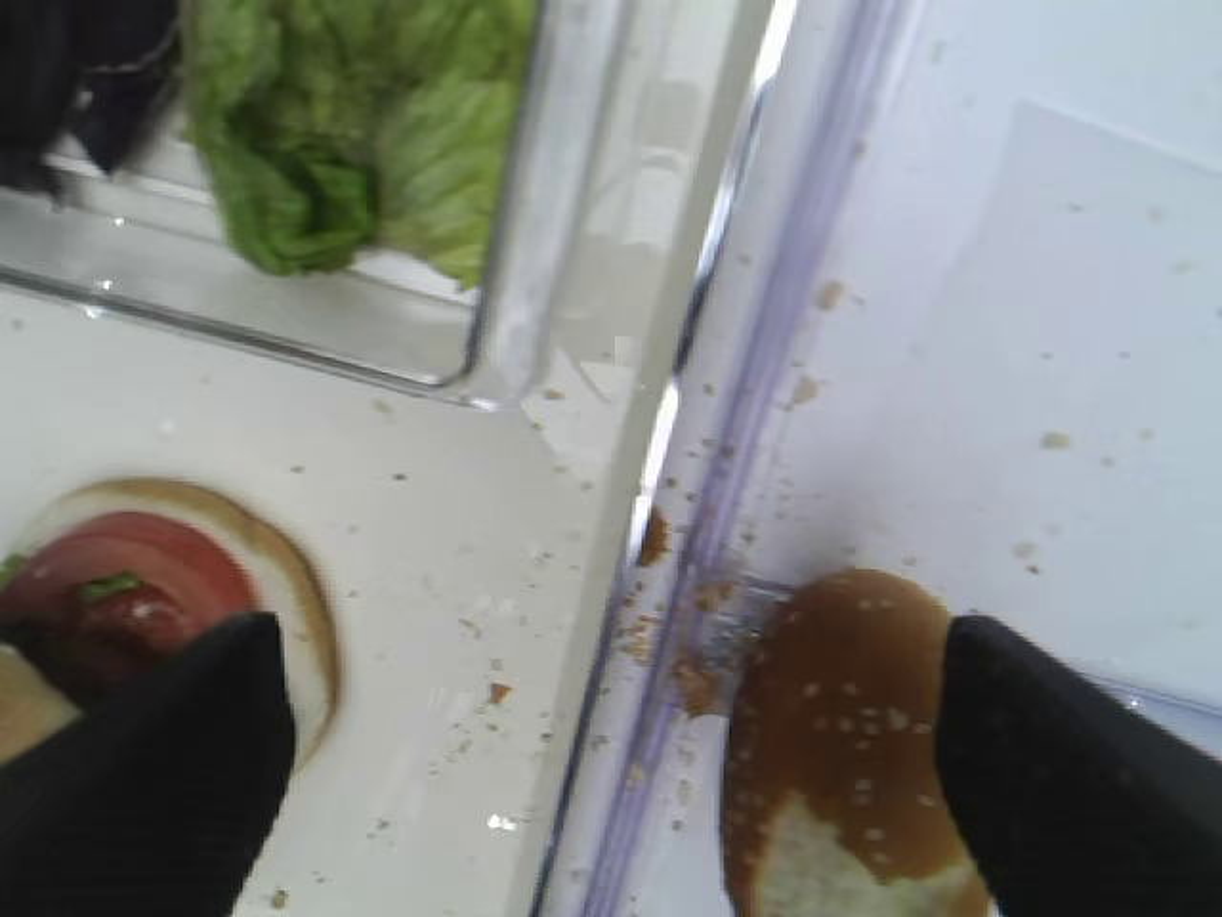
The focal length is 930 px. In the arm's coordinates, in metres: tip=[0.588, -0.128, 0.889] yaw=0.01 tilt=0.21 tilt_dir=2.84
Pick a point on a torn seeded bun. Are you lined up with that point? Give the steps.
Torn seeded bun: pixel (837, 826)
Where the gripper would land: (706, 425)
Error right in the image ~ 0.033 m
Error up in the image ~ -0.049 m
Image right, in the arm's axes = (cos(yaw), sin(yaw)) = (cos(0.01), sin(0.01)) = (1.000, 0.010)
Image up, in the arm's axes = (-sin(yaw), cos(yaw)) = (-0.010, 1.000)
Move = error right * image right + error up * image up = 0.033 * (1.000, 0.010) + (-0.049) * (-0.010, 1.000) = (0.033, -0.049) m
Target = tip + move = (0.588, -0.128) + (0.033, -0.049) = (0.621, -0.177) m
Length of the move = sqrt(0.033**2 + (-0.049)**2) = 0.059 m
Lined up (within 0.02 m)? 0.059 >= 0.02, so no
